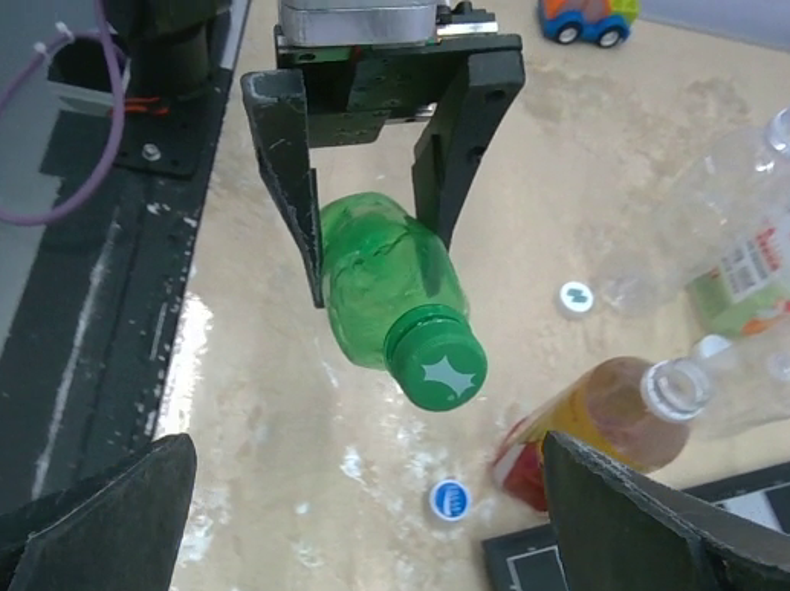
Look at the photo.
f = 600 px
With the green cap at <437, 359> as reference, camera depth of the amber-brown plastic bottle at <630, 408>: farther.
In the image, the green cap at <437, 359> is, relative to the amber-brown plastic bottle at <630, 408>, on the left.
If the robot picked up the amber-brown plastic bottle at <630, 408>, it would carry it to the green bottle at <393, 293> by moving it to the left in the frame.
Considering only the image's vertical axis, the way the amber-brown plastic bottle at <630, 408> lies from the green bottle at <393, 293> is down.
